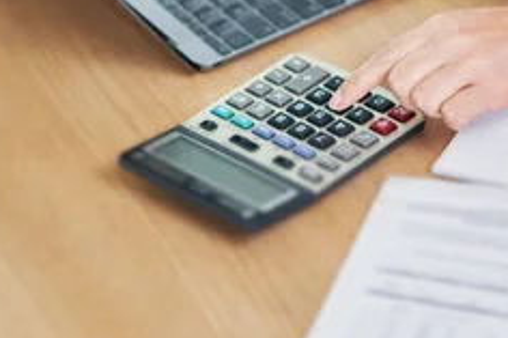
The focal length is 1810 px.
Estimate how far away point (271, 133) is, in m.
1.235
